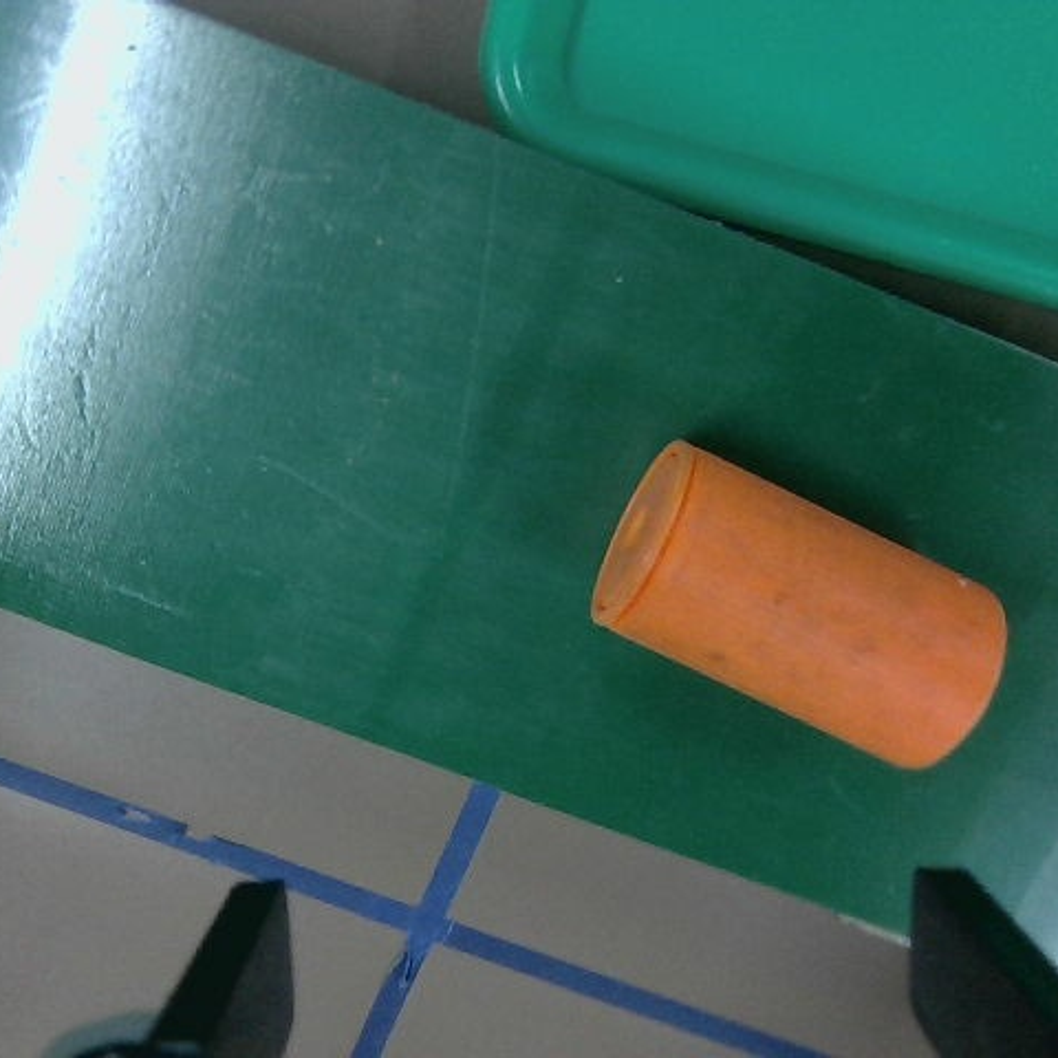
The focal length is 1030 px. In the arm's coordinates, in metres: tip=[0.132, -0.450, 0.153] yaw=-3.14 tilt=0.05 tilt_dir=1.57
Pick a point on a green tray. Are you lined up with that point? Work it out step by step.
Green tray: at (1021, 148)
Spot straight below the gripper: (565, 690)
Error right in the picture: about 0.134 m
Error up in the picture: about 0.141 m
Picture right, in the arm's axes = (cos(yaw), sin(yaw)) = (cos(-3.14), sin(-3.14)) = (-1.000, -0.002)
Picture up, in the arm's axes = (-sin(yaw), cos(yaw)) = (0.002, -1.000)
Move = error right * picture right + error up * picture up = 0.134 * (-1.000, -0.002) + 0.141 * (0.002, -1.000) = (-0.134, -0.141) m
Target = tip + move = (0.132, -0.450) + (-0.134, -0.141) = (-0.002, -0.591) m
Length of the move = sqrt((-0.134)^2 + (-0.141)^2) = 0.195 m
Lined up (within 0.02 m)? 0.195 >= 0.02, so no
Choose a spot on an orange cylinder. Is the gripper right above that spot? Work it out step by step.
Orange cylinder: at (730, 574)
Spot straight below the gripper: (565, 690)
Error right in the picture: about 0.035 m
Error up in the picture: about 0.037 m
Picture right, in the arm's axes = (cos(yaw), sin(yaw)) = (cos(-3.14), sin(-3.14)) = (-1.000, -0.002)
Picture up, in the arm's axes = (-sin(yaw), cos(yaw)) = (0.002, -1.000)
Move = error right * picture right + error up * picture up = 0.035 * (-1.000, -0.002) + 0.037 * (0.002, -1.000) = (-0.035, -0.037) m
Target = tip + move = (0.132, -0.450) + (-0.035, -0.037) = (0.097, -0.487) m
Length of the move = sqrt((-0.035)^2 + (-0.037)^2) = 0.051 m
Lined up (within 0.02 m)? 0.051 >= 0.02, so no
